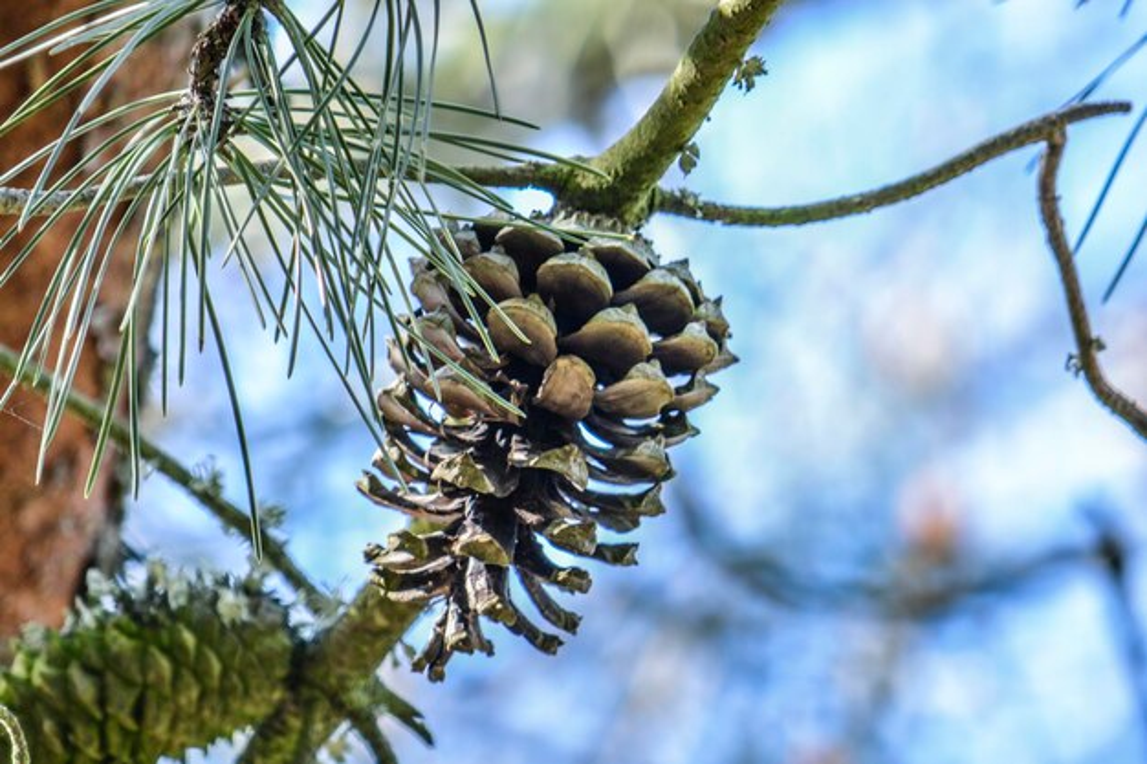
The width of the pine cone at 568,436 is 6.8 cm.
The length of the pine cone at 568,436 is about 10.7 cm.
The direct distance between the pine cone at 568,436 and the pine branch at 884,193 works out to 10.9 cm.
